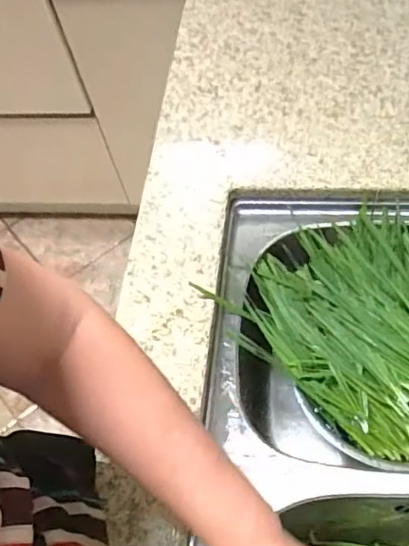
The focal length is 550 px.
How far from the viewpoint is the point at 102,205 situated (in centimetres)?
170.2

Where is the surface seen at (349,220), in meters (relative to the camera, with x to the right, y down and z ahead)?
(0.175, -0.060, 0.667)

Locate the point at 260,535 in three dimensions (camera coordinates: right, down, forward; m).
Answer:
(0.036, 0.173, 0.343)

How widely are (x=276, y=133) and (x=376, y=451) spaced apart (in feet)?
1.34

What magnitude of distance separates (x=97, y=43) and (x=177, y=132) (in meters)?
0.79

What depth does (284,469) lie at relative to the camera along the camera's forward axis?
1.657 ft

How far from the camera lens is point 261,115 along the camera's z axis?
2.445ft

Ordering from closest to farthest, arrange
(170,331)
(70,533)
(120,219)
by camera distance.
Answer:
(70,533), (170,331), (120,219)

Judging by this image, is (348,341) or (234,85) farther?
(234,85)

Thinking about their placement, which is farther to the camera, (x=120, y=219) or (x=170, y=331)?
(x=120, y=219)

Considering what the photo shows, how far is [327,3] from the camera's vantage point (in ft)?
2.85

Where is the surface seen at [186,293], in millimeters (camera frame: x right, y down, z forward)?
(-17, 24, 598)

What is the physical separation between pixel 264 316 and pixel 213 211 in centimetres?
13.9

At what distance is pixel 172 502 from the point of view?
34.6 centimetres

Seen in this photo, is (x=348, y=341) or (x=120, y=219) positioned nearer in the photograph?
(x=348, y=341)

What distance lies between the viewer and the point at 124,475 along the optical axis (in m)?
0.49

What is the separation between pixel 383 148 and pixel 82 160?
40.99 inches

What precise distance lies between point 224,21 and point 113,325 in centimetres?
63.1

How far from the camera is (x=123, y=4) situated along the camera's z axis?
1.34 m

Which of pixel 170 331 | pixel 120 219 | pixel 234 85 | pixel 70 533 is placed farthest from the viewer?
pixel 120 219

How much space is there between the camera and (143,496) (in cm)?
47.8

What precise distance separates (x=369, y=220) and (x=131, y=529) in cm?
43.4

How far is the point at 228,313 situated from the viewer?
0.60 m
